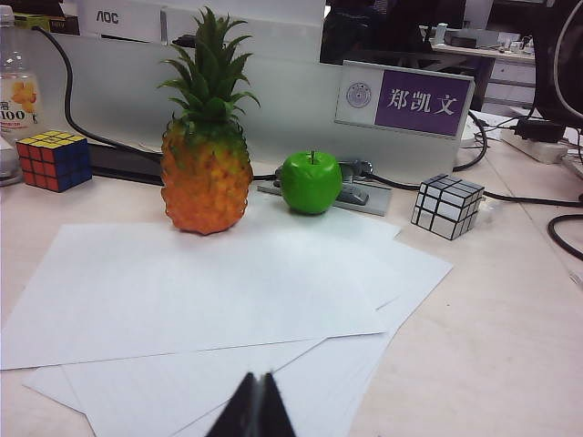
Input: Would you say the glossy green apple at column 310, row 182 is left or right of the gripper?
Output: That's right.
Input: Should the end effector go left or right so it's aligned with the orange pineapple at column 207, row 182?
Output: My answer: left.
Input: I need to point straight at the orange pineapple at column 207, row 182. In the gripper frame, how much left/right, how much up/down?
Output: In the end effector's frame, pointing the fingers straight at the orange pineapple at column 207, row 182 calls for a shift of 0.09 m to the left and 0.11 m down.
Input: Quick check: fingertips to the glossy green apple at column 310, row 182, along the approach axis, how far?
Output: Still 0.38 m.
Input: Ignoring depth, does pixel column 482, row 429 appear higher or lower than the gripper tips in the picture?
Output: In the picture, pixel column 482, row 429 appears lower than the gripper tips.
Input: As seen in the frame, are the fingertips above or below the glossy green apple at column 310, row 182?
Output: In the frame, the fingertips are below the glossy green apple at column 310, row 182.
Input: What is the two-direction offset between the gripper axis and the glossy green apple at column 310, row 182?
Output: Shift 0.02 m to the right and 0.14 m down.
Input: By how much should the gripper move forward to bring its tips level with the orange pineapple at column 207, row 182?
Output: Around 0.32 m to go.
